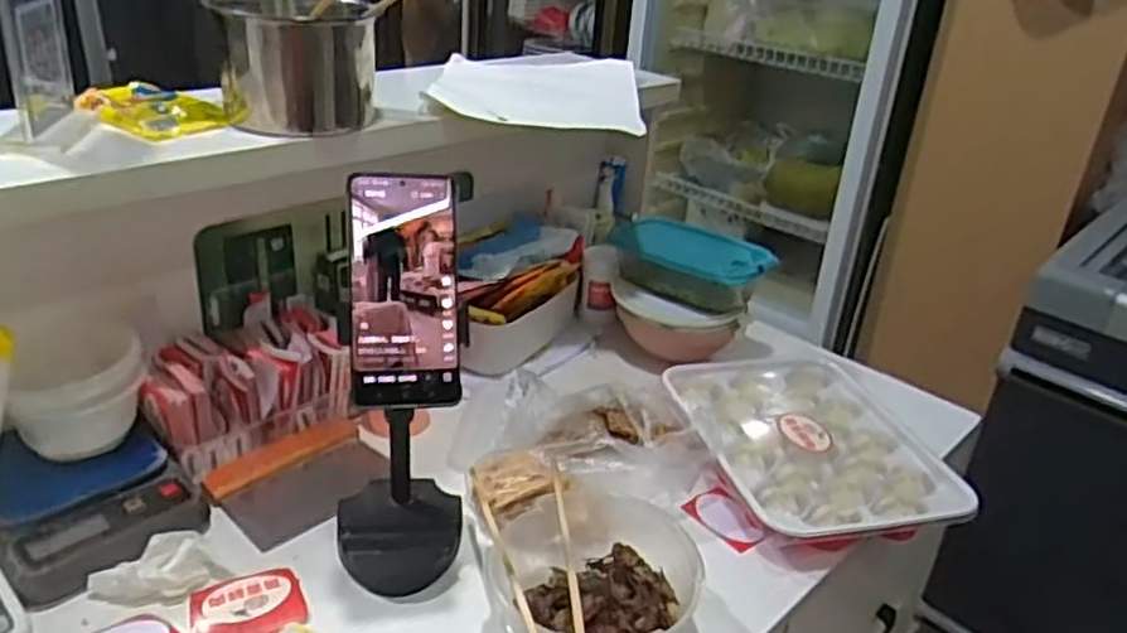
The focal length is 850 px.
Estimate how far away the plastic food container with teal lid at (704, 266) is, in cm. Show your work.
Edge pixels: (609, 241), (756, 284)
Physical size parallel to the image plane ≈ 18.3 cm
Size in pixels = sqrt((756 - 609)^2 + (284 - 241)^2) = 153 px
Depth = focal length * physical size / size in pixels = 850 * 18.3 / 153 = 101.7 cm
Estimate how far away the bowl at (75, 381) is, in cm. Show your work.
Edge pixels: (68, 322), (68, 461)
Physical size parallel to the image plane ≈ 12.2 cm
Size in pixels = 461 - 322 = 139 px
Depth = focal length * physical size / size in pixels = 850 * 12.2 / 139 = 74.6 cm
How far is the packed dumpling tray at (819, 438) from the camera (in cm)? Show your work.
Edge pixels: (661, 377), (978, 508)
Physical size parallel to the image plane ≈ 35.1 cm
Size in pixels = sqrt((978 - 661)^2 + (508 - 377)^2) = 343 px
Depth = focal length * physical size / size in pixels = 850 * 35.1 / 343 = 87.0 cm
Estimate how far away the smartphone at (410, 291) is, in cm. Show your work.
Edge pixels: (401, 173), (407, 408)
Physical size parallel to the image plane ≈ 16.1 cm
Size in pixels = sqrt((407 - 401)^2 + (408 - 173)^2) = 235 px
Depth = focal length * physical size / size in pixels = 850 * 16.1 / 235 = 58.2 cm
